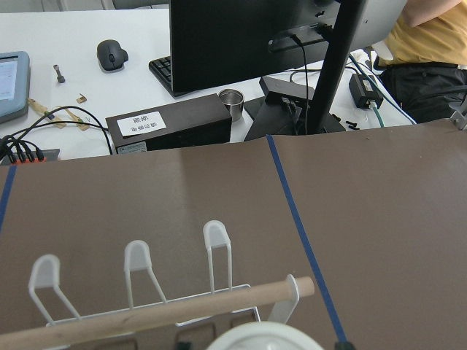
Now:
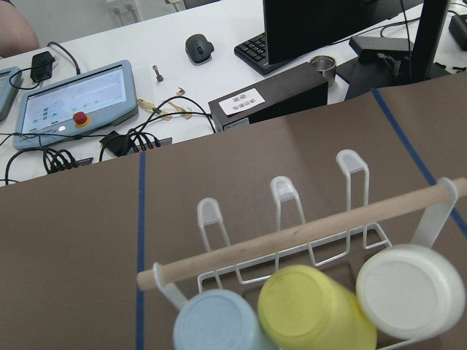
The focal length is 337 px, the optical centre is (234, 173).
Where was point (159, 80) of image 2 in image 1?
[60, 81]
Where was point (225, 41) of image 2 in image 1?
[142, 52]
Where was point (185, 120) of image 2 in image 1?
[80, 131]
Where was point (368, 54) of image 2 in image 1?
[274, 96]
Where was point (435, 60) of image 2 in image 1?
[332, 113]
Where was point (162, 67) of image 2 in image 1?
[66, 67]
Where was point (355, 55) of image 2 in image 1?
[263, 95]
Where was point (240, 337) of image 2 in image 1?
out of view
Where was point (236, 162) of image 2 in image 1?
[118, 193]
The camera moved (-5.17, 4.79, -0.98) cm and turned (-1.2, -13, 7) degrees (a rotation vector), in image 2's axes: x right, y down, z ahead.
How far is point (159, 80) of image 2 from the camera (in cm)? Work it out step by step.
In image 1: (60, 81)
Lens distortion: small
With the camera's turn undone = (60, 81) rotated by (1.2, 13, -7) degrees = (138, 97)
Parallax in x = 138 - 159 = -21 px
Pixels from centre = 138 - 234 = -96 px
Depth = (focal length × move right - pixels from centre × move ahead) / parallax = (337 × (-5.17) - (-96) × (-0.98)) / (-21) = (-1742.29 - 94.08) / (-21) = -1836.37 / (-21) = 87.4 cm
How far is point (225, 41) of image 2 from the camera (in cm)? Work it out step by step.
In image 1: (142, 52)
Lens distortion: small
With the camera's turn undone = (142, 52) rotated by (1.2, 13, -7) degrees = (206, 56)
Parallax in x = 206 - 225 = -19 px
Pixels from centre = 206 - 234 = -28 px
Depth = (focal length × move right - pixels from centre × move ahead) / parallax = (337 × (-5.17) - (-28) × (-0.98)) / (-19) = (-1742.29 - 27.44) / (-19) = -1769.73 / (-19) = 93.1 cm
